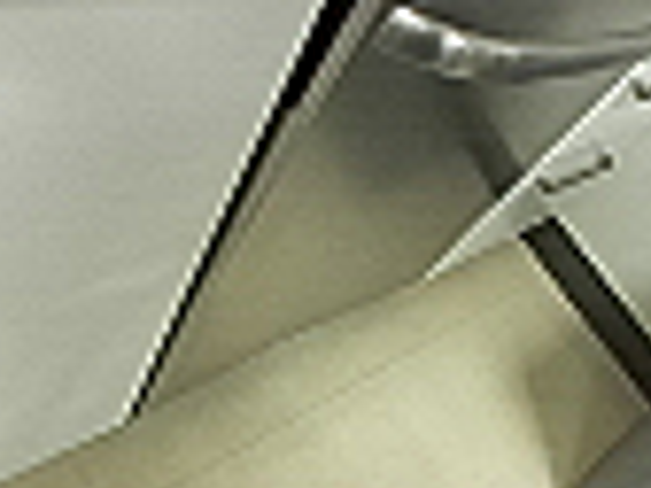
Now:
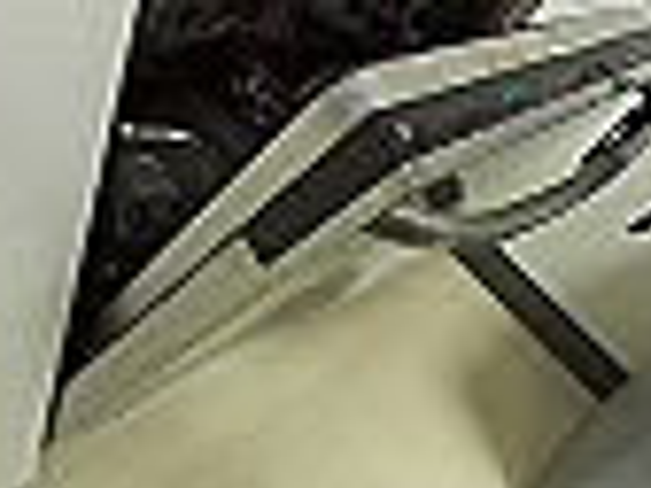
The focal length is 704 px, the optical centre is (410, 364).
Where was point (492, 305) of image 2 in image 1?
[557, 297]
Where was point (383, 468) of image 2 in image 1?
[435, 445]
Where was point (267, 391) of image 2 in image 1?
[336, 356]
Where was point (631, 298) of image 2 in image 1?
out of view
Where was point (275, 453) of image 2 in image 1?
[336, 416]
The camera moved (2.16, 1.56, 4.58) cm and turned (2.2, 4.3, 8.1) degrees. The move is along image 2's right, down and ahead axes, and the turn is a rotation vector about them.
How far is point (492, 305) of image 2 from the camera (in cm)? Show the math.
In image 1: (557, 297)
Lens distortion: small
Corrected for the turn = (557, 297) rotated by (-2.2, -4.3, -8.1) degrees = (494, 309)
Disparity in y = 309 - 305 = 4 px, too small to triangulate
Depth by eye ≈ 175.7 cm
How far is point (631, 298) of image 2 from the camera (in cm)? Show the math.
In image 1: out of view, so can't triangulate
Depth by eye ≈ 157.6 cm
